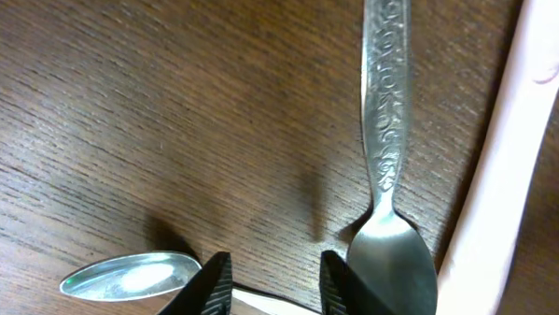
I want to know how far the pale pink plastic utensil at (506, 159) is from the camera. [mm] 84 mm
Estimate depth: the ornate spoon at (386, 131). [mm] 81 mm
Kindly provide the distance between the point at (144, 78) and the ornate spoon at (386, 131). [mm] 65 mm
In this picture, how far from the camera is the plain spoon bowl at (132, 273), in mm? 93 mm
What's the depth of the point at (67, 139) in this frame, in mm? 87 mm
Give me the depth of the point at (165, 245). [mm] 105 mm
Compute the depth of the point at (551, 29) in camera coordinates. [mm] 68 mm
